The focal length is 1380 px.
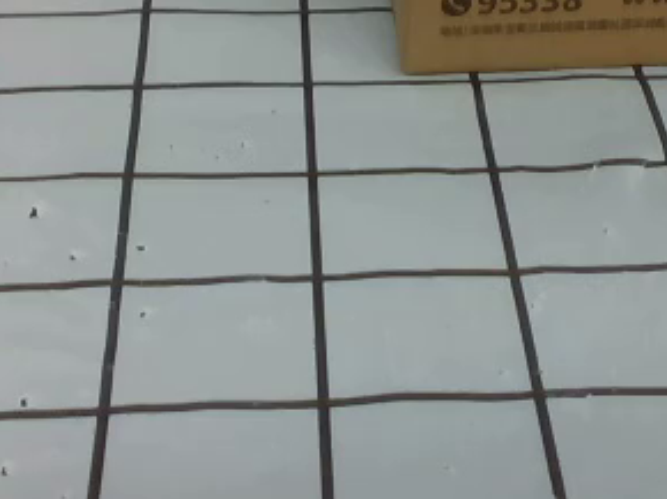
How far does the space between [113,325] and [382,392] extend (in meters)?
0.067

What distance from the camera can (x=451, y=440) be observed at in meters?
0.303

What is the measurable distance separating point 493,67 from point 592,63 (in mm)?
29

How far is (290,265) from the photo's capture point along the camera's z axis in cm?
34.5

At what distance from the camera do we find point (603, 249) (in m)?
0.348

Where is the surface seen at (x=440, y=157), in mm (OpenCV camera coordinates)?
(29, -25, 376)

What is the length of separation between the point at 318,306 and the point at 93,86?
112mm

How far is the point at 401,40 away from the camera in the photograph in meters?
0.397

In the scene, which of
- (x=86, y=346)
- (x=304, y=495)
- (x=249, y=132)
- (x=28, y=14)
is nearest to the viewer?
(x=304, y=495)

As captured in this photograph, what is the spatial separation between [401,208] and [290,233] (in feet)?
0.099

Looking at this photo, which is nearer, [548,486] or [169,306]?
[548,486]

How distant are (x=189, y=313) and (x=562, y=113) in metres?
0.126

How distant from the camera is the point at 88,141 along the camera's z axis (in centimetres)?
38.2

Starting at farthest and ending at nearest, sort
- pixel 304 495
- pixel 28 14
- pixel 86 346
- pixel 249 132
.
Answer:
pixel 28 14 > pixel 249 132 > pixel 86 346 > pixel 304 495

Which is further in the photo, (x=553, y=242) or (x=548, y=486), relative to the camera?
(x=553, y=242)

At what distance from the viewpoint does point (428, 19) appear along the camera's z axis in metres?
0.387

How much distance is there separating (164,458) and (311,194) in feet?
0.305

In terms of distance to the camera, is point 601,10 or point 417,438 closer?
point 417,438

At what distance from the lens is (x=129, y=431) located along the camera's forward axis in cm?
30.6

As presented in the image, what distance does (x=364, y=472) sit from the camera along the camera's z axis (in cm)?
29.7

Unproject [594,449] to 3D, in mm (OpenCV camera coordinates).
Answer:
(57, 43, 301)

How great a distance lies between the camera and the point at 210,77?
405 millimetres

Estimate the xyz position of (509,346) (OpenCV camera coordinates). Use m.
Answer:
(0.041, 0.023, 0.323)
